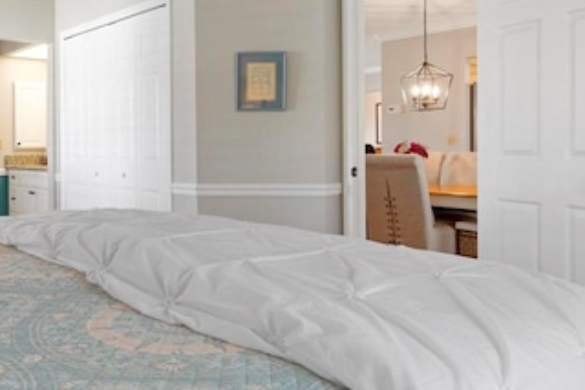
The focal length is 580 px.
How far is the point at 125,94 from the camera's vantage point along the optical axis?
4.08m

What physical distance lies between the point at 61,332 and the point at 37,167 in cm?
472

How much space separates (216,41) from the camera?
352cm

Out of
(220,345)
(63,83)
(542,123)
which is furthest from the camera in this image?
(63,83)

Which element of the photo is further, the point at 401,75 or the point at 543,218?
the point at 401,75

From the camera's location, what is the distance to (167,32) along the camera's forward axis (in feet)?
12.2

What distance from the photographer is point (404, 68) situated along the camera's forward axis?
714 centimetres

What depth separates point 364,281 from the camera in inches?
47.0

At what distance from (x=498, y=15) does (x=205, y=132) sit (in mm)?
1700

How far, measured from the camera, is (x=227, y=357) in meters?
0.95

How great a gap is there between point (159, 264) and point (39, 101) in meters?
5.57

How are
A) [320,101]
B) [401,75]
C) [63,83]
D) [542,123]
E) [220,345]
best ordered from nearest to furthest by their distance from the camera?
[220,345] < [542,123] < [320,101] < [63,83] < [401,75]

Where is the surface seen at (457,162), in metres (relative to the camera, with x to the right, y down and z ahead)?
(1.41, -0.31, 5.50)

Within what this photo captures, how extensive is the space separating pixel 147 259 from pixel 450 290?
2.08 feet

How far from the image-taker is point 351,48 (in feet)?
11.6

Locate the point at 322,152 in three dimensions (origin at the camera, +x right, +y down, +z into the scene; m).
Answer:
(0.16, -0.26, 3.55)

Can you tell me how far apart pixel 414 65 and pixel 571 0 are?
4.51m

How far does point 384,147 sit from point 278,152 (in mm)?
4041

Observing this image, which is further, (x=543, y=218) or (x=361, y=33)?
(x=361, y=33)

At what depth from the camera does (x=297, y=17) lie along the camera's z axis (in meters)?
3.49

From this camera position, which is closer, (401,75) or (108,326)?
(108,326)

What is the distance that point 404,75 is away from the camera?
6663 millimetres

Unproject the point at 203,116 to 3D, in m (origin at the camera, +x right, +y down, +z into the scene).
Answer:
(-0.56, -0.49, 3.57)
